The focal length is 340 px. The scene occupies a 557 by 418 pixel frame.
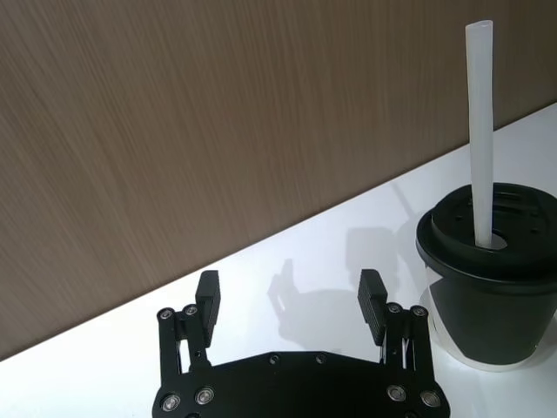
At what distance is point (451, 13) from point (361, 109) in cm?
17.2

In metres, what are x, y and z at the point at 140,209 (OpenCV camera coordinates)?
(-0.139, -0.002, 0.347)

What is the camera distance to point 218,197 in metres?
0.38

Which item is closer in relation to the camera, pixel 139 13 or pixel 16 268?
pixel 139 13

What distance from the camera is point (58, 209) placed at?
313mm

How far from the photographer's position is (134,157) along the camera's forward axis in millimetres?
326

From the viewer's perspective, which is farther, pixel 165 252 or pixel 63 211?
pixel 165 252

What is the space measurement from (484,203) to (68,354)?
0.37 meters

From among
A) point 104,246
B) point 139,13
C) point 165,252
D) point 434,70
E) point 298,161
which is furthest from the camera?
point 434,70

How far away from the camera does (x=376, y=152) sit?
1.526 feet

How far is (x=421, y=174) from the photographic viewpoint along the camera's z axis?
489mm

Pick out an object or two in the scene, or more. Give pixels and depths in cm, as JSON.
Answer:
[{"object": "cup", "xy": [491, 278], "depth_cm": 17.8}]

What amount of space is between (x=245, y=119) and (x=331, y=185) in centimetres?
15.0

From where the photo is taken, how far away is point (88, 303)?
1.179ft

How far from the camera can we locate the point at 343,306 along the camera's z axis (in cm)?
31.0

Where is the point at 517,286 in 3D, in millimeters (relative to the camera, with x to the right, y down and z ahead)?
(122, 38, 173)

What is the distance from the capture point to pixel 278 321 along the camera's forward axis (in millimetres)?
311

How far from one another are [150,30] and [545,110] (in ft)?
2.13
